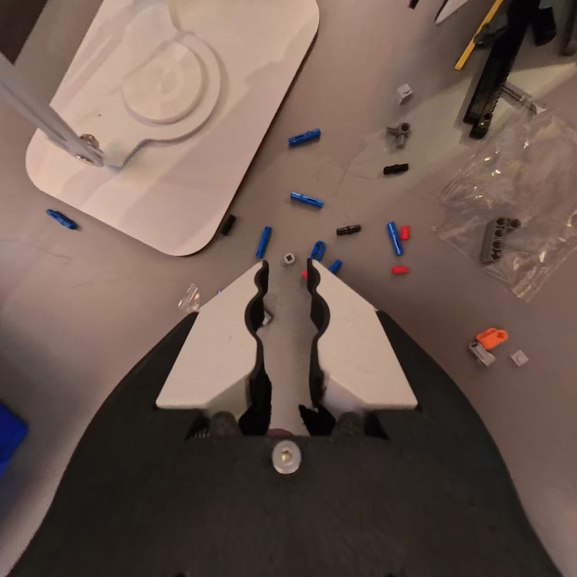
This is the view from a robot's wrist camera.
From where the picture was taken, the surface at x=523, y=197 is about 16.8 centimetres away.
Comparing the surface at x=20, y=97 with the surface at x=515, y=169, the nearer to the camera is the surface at x=20, y=97.
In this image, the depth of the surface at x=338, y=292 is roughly 10.4 centimetres.
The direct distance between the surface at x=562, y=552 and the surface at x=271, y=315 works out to 24.3 centimetres.
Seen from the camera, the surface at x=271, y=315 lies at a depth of 17.8 centimetres.
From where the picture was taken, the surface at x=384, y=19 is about 18.2 centimetres away.
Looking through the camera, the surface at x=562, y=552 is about 15.7 centimetres away.
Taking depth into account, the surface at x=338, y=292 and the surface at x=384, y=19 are 22.4 centimetres apart.
